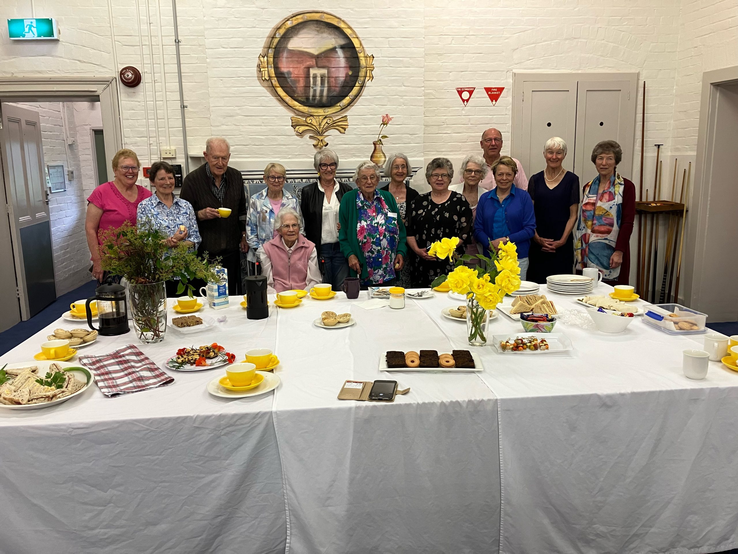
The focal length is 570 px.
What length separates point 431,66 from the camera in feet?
17.6

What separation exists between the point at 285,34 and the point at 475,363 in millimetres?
4029

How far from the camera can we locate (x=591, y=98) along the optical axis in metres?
5.54

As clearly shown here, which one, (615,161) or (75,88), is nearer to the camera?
(615,161)

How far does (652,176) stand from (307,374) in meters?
5.06

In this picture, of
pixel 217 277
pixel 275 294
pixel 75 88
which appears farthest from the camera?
pixel 75 88

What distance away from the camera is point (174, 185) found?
4121mm

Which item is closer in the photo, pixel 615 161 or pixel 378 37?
pixel 615 161

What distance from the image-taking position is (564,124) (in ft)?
18.2

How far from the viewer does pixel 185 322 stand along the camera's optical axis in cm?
253

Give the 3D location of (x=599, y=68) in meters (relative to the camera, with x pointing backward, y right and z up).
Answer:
(-5.53, 2.22, 2.01)

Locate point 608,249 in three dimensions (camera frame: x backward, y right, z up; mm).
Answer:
(-4180, 1750, 203)

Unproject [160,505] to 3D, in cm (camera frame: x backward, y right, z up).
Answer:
(-171, -62, -68)

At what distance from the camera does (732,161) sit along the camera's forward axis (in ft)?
17.2

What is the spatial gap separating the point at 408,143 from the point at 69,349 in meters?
3.70

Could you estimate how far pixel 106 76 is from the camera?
199 inches

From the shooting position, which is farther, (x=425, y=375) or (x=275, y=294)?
(x=275, y=294)

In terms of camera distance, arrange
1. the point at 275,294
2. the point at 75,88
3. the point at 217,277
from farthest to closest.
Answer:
the point at 75,88
the point at 275,294
the point at 217,277

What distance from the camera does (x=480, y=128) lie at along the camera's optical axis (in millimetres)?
5504

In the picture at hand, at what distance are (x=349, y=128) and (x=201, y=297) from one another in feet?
8.79

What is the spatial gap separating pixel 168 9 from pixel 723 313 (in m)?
5.81

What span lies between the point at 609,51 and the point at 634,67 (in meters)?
0.31

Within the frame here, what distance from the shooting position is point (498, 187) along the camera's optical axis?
4102 millimetres
